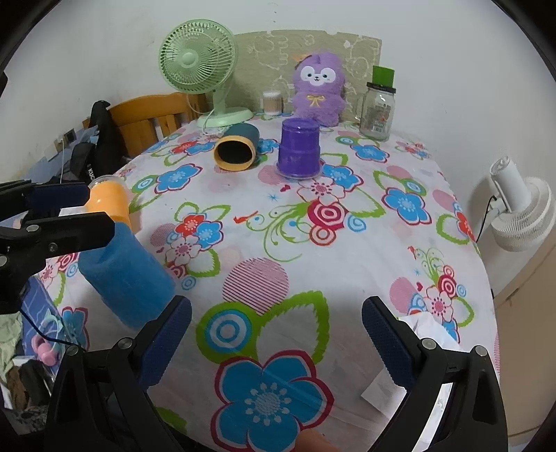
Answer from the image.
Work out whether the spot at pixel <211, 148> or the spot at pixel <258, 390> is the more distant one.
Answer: The spot at pixel <211, 148> is the farther one.
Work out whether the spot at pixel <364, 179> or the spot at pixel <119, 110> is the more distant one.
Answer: The spot at pixel <119, 110> is the farther one.
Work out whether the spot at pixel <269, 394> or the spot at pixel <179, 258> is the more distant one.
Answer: The spot at pixel <179, 258> is the farther one.
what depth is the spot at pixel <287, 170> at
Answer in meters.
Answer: Somewhere near 0.293 m.
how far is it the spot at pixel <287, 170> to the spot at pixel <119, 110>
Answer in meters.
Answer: About 0.976 m.
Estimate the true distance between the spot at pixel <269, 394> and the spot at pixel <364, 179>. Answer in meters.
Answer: Best guess: 0.307 m.
